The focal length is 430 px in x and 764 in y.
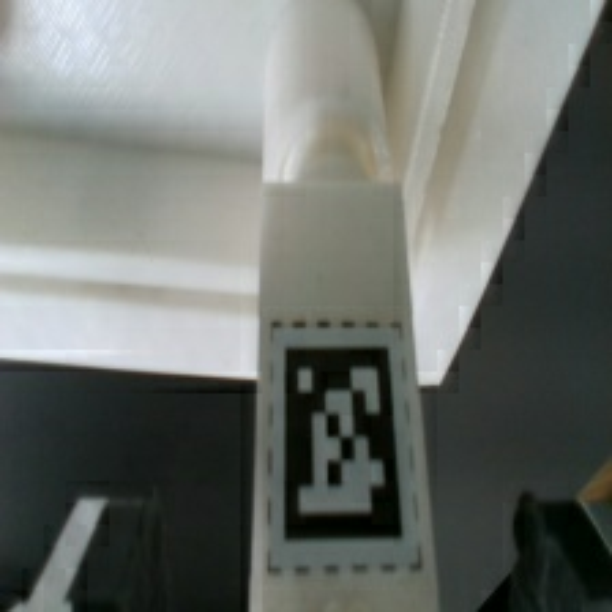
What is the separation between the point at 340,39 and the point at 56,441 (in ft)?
0.63

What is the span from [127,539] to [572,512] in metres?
0.08

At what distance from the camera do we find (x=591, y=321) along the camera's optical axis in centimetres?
19.0

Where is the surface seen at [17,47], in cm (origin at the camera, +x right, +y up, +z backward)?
(-8.1, 3.9, -11.9)

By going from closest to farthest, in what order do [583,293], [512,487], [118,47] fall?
1. [118,47]
2. [583,293]
3. [512,487]

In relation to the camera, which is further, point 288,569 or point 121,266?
point 121,266

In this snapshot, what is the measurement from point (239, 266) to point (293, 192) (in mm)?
41

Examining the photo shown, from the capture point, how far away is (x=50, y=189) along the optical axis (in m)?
0.13

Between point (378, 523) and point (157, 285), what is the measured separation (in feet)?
0.27

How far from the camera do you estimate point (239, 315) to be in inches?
5.16

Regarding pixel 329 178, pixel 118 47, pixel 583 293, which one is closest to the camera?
pixel 329 178

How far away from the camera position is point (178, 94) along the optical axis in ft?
0.42

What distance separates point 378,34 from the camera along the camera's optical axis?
121 mm

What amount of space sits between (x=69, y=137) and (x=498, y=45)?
122mm

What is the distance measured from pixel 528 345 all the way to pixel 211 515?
0.19 m

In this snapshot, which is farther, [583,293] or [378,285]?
[583,293]

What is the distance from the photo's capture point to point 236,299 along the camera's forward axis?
5.20 inches

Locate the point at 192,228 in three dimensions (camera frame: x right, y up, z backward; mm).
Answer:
(-36, 12, -130)

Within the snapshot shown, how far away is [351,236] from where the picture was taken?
90 millimetres

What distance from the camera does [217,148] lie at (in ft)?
0.45

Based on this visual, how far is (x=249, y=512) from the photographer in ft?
0.88

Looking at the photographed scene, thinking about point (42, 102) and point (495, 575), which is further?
point (495, 575)

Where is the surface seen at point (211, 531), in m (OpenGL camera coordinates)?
(-0.064, -0.084, -0.280)
